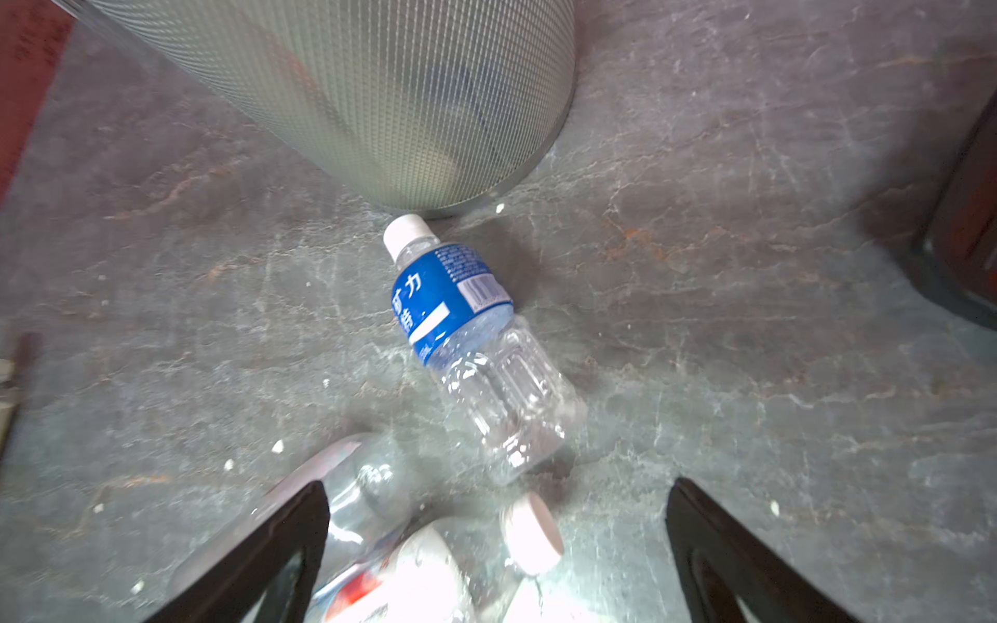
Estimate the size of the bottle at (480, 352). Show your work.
Physical size ≈ 16.0 cm
Opposite edges: (395, 220), (548, 456)
Size in pixels = √((548 − 395)² + (456 − 220)²) = 281 px
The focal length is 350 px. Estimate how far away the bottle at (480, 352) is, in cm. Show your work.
Distance from the camera = focal length × physical size / size in pixels = 350 × 16.0 / 281 = 19.9 cm
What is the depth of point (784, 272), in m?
0.204
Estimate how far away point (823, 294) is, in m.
0.197
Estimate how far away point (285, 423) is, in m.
0.272
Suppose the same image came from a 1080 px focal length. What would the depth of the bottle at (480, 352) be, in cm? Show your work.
Distance from the camera = focal length × physical size / size in pixels = 1080 × 16.0 / 281 = 61.5 cm
